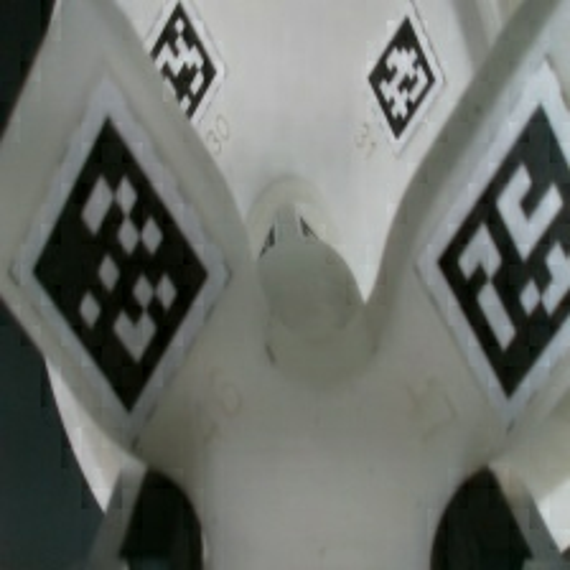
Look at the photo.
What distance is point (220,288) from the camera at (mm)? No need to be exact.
around 62 mm
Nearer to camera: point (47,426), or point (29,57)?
point (29,57)
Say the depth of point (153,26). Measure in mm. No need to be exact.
around 157 mm
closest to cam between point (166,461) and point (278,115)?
point (166,461)
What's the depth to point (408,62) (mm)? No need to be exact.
around 165 mm
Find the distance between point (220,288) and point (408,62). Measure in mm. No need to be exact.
around 130 mm
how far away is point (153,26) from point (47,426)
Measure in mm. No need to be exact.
around 116 mm
